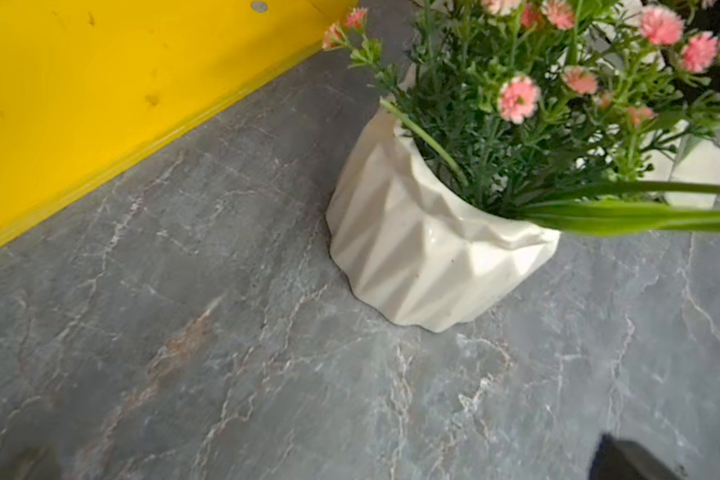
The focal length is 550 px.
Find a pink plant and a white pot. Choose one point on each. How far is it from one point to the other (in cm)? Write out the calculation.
Pink plant: at (519, 94), depth ≈ 15.5 cm
White pot: at (433, 258), depth ≈ 20.9 cm
Offset in the image plane ≈ 5.3 cm
Depth offset = 20.9 - 15.5 = 5.4 cm
Straight-line distance = √(offset in the image plane² + depth offset²) = √(5.3² + 5.4²) = 7.6 cm
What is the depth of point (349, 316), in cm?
24.4
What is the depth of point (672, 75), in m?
0.156
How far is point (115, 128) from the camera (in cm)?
25.0
